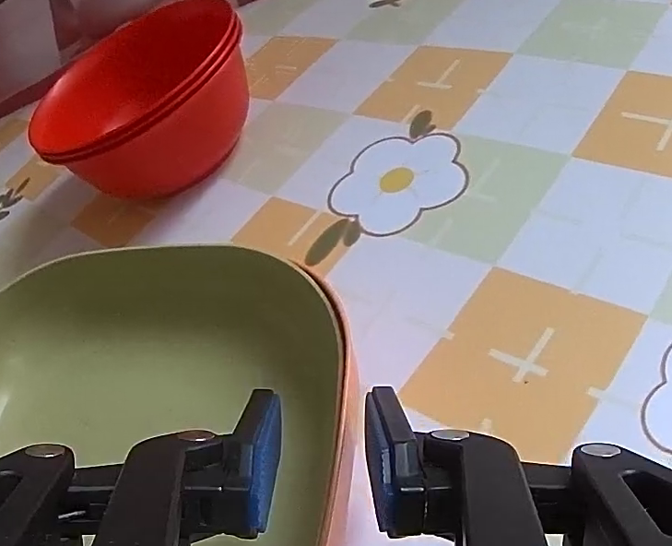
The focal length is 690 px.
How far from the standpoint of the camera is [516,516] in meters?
0.074

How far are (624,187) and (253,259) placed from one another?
0.433 feet

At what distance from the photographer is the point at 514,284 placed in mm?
220

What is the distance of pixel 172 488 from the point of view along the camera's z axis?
0.267 feet

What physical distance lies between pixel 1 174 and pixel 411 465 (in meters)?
0.436

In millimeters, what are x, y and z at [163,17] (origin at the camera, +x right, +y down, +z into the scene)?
(-95, -140, 352)

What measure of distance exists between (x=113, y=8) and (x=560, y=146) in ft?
1.586

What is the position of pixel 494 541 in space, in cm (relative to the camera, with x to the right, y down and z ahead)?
(1.7, 2.9, 6.9)

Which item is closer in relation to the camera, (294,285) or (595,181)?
(294,285)

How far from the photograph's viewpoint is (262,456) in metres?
0.106

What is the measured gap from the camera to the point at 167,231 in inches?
12.47

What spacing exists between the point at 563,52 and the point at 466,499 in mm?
260

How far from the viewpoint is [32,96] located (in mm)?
610

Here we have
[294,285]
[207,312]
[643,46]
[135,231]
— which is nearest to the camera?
[294,285]

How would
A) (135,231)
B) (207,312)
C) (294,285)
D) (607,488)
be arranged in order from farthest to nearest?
1. (135,231)
2. (207,312)
3. (294,285)
4. (607,488)

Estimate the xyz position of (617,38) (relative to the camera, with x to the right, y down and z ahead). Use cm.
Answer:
(12.8, -10.5, 28.1)

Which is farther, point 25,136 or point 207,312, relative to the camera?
point 25,136

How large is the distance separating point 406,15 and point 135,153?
6.86 inches

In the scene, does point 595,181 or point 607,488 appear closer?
point 607,488

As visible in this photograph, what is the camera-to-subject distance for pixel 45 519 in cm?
7.6

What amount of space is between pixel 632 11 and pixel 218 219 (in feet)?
0.722

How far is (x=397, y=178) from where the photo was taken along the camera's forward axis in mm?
277

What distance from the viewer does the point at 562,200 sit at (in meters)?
0.234
